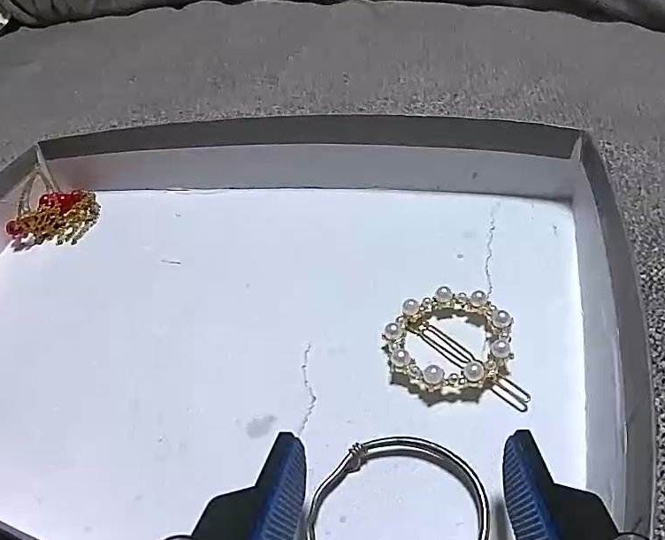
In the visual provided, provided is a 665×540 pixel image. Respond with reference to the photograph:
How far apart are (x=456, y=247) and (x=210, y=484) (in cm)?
12.8

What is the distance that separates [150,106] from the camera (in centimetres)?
39.9

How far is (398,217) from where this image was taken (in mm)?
229

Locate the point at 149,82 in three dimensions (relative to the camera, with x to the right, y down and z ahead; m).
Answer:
(-0.168, -0.169, 0.452)

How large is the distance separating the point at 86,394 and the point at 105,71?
447mm

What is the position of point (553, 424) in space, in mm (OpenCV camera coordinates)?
(61, 43, 139)

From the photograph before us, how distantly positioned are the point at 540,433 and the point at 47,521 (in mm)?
149

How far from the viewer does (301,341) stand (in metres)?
0.180

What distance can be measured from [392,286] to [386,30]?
0.388 m

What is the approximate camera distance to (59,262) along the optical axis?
0.245 m

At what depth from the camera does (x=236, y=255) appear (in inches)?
8.89

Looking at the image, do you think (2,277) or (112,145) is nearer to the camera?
(2,277)

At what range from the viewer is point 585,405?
0.142m

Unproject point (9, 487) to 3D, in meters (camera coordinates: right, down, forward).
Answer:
(-0.109, 0.067, 0.146)

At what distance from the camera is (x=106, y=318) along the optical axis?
0.207m

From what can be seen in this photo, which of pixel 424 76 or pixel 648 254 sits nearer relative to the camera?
pixel 648 254

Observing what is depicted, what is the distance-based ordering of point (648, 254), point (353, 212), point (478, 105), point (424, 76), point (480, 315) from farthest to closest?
point (424, 76) → point (478, 105) → point (353, 212) → point (648, 254) → point (480, 315)

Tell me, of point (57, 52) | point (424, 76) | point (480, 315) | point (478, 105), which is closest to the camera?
point (480, 315)

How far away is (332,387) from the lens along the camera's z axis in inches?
6.40

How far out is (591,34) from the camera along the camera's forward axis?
463mm

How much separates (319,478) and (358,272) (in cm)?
8.7

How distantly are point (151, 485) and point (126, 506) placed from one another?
10 millimetres

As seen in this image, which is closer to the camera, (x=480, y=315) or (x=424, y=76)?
(x=480, y=315)
